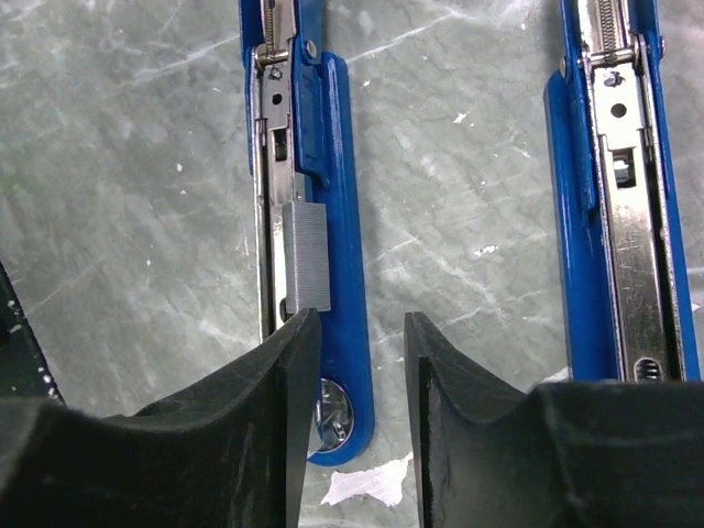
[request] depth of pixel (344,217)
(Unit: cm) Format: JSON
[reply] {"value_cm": 17.3}
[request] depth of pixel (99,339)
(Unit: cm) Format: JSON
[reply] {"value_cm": 22.9}
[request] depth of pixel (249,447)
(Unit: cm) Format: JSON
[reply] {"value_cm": 7.6}
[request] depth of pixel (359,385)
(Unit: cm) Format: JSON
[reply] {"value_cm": 17.3}
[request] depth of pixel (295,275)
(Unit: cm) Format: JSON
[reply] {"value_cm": 15.3}
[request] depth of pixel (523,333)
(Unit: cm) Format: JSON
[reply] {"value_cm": 15.8}
